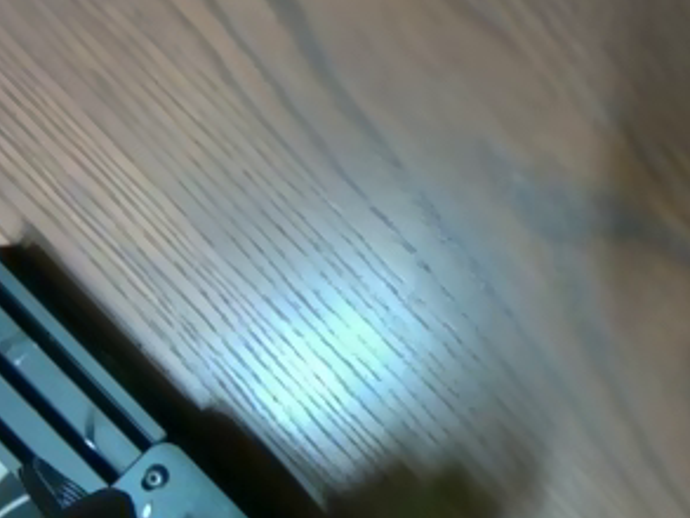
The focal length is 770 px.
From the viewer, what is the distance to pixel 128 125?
0.34 m

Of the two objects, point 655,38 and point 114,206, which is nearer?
point 655,38

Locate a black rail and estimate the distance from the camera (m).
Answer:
(97,455), 0.330 m

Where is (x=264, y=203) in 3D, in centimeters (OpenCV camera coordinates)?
(-3.1, -2.3, 33.0)

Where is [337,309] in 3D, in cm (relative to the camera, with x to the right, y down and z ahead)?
(-0.1, 2.1, 32.4)

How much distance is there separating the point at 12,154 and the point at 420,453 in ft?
0.70

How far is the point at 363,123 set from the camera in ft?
1.04

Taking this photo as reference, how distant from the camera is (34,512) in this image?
1.192 feet

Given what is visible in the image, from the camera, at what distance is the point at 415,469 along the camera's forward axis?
320mm

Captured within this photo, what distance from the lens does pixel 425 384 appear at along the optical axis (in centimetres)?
31.7

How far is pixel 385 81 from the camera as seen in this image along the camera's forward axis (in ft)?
1.03

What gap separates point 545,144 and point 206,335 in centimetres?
16.2

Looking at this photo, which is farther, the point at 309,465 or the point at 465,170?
the point at 309,465

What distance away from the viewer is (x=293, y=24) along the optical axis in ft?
1.06

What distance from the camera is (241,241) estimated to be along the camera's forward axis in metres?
0.33

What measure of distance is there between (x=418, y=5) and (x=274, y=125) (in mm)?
76

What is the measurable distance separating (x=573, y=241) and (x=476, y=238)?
0.129 ft
